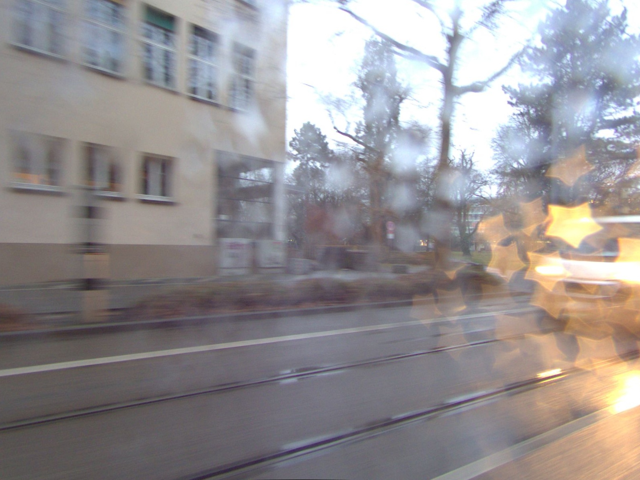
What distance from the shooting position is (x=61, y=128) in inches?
445

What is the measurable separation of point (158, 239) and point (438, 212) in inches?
364

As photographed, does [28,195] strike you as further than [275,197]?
No

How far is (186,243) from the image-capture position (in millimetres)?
14121

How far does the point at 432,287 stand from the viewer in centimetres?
1104

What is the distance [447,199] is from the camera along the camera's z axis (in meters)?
11.8

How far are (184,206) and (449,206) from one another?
9.01 meters

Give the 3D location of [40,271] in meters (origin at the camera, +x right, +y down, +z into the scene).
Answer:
(-8.01, 0.86, 10.96)

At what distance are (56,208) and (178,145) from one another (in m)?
4.40

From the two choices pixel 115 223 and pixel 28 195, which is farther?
pixel 115 223

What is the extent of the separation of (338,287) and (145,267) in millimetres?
7263

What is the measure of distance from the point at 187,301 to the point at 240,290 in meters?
1.11

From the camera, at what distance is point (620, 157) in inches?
1257

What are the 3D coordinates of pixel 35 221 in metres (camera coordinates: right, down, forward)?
(-8.10, -0.52, 10.89)

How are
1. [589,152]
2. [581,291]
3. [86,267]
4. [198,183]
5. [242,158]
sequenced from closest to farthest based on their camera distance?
[86,267]
[581,291]
[198,183]
[242,158]
[589,152]

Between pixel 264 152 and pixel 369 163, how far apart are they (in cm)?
1610

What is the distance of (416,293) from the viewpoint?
34.9 ft

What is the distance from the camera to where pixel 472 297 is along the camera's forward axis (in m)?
11.3

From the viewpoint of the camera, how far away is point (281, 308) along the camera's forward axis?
8.23 m

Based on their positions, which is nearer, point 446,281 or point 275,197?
point 446,281

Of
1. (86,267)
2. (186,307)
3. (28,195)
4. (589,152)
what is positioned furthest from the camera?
(589,152)

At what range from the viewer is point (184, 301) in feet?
24.9

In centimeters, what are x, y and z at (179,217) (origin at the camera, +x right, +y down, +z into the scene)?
(-504, -76, 1389)
